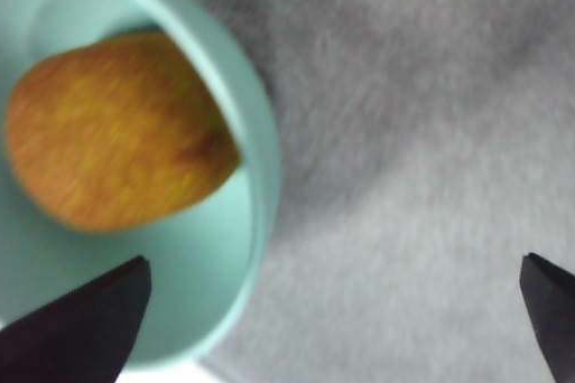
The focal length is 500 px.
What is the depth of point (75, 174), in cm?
13.7
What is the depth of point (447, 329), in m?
0.179
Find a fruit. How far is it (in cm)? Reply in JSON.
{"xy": [118, 139], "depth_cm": 13.2}
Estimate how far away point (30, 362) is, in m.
0.082
